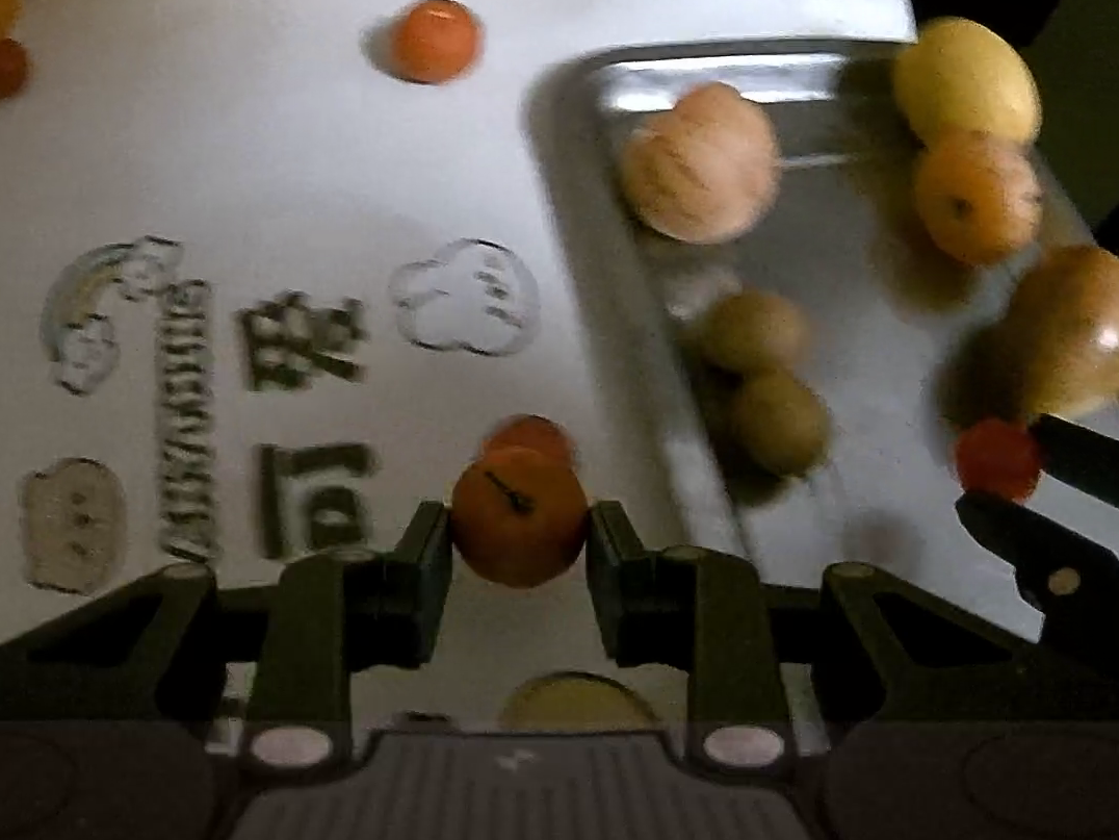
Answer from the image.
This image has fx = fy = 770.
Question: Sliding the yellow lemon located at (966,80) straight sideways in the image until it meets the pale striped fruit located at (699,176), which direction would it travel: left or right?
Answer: left

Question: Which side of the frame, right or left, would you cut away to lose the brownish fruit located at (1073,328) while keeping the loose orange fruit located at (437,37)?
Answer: right

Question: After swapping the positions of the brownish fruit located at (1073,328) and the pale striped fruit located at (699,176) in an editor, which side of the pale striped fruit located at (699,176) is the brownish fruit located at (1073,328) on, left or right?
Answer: left

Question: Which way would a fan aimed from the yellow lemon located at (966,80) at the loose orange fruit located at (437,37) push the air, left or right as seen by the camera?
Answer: left

